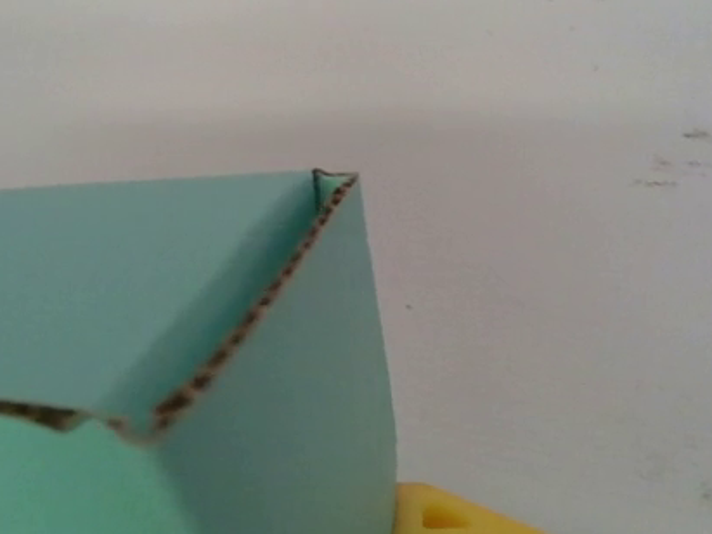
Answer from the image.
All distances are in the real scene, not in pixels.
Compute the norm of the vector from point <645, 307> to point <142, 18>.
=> Approximately 30.6cm.
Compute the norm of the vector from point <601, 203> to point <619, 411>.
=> Approximately 8.4cm.
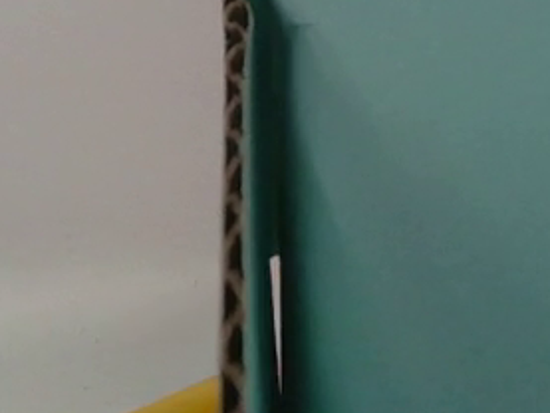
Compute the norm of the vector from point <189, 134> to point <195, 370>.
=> Approximately 7.2cm.
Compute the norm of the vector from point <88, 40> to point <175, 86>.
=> Approximately 3.2cm.
